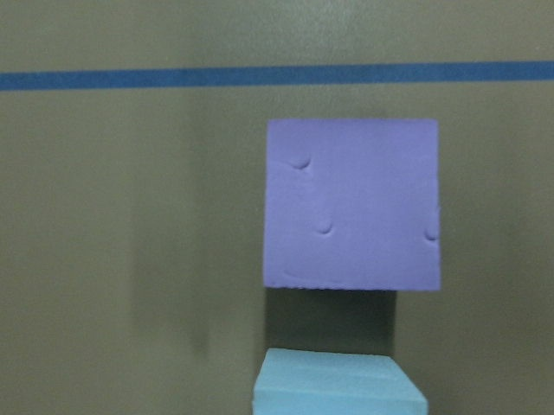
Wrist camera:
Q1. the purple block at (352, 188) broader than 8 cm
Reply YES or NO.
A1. NO.

